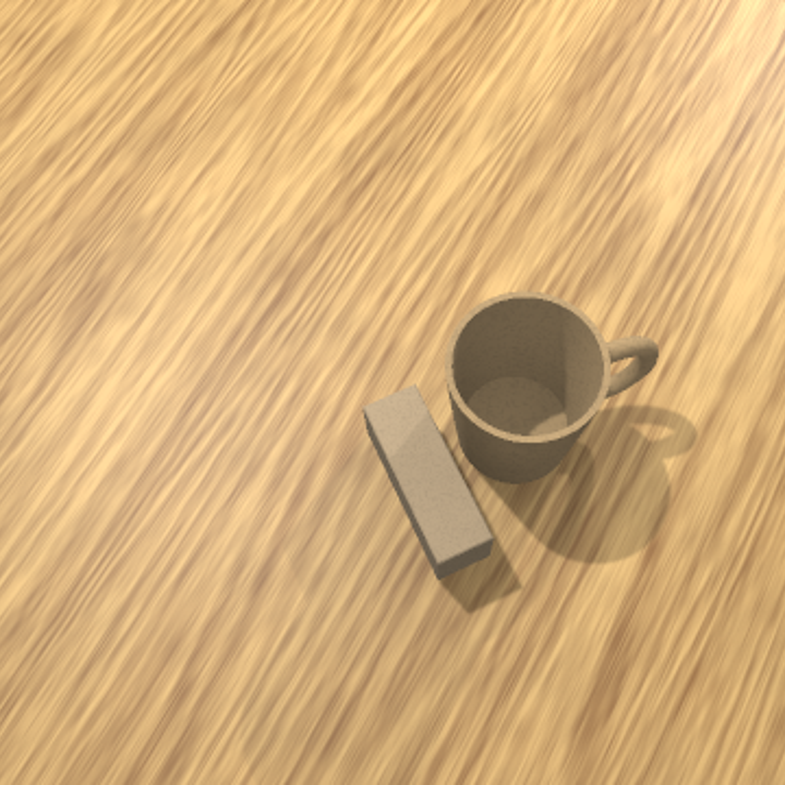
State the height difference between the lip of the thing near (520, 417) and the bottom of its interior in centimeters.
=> 8.0 centimeters
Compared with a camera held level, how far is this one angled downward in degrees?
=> 68°
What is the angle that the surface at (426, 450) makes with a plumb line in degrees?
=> 90°
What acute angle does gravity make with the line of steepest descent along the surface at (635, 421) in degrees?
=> 90°
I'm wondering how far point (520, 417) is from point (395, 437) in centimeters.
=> 7.6 centimeters
